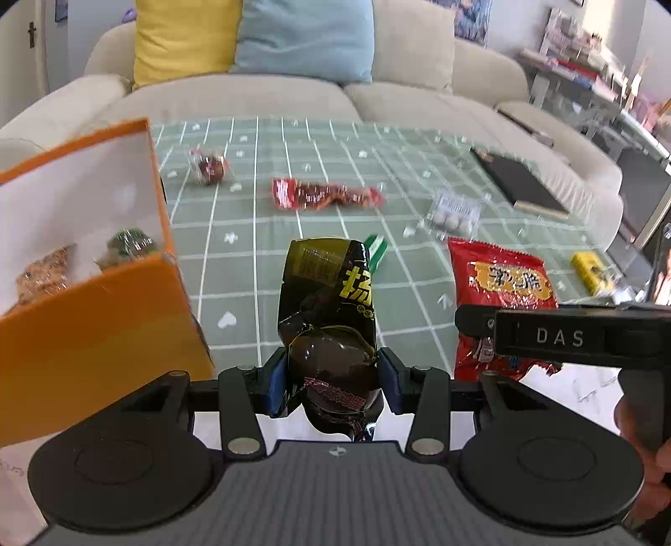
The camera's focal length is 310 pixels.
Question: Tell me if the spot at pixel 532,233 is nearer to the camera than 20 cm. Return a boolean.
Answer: False

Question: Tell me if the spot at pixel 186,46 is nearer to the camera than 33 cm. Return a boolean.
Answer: False

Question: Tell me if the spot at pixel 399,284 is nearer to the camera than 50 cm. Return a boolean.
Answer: True

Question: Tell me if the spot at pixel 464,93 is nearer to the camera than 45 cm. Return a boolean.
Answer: False

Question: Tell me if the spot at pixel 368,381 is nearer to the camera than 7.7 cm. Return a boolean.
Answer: False

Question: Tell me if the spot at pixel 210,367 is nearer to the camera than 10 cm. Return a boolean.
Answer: False

